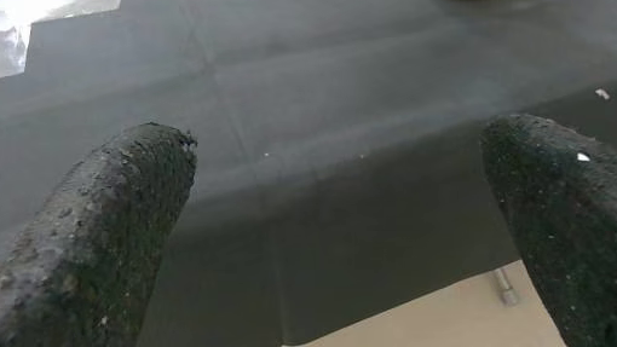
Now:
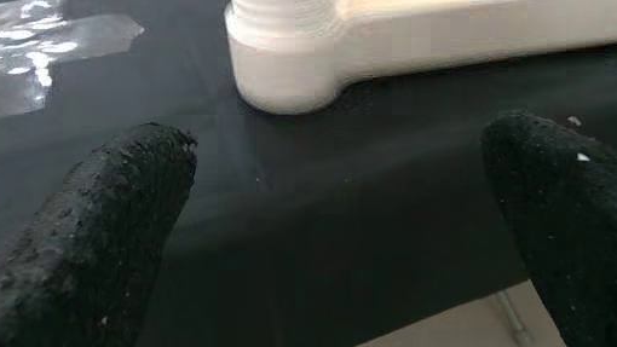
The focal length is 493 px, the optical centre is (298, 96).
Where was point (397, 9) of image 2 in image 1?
moved
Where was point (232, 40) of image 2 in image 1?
moved
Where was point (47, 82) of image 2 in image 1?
[29, 43]
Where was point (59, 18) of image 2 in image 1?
out of view
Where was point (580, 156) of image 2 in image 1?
on the gripper
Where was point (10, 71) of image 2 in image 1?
out of view
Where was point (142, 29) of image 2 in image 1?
out of view
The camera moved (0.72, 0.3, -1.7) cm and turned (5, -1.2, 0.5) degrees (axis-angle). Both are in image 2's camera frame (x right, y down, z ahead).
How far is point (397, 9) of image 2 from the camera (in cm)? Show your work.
In image 1: it moved, so can't triangulate
Depth ≈ 19.9 cm
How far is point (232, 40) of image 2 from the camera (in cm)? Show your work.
In image 1: it moved, so can't triangulate
Depth ≈ 19.5 cm
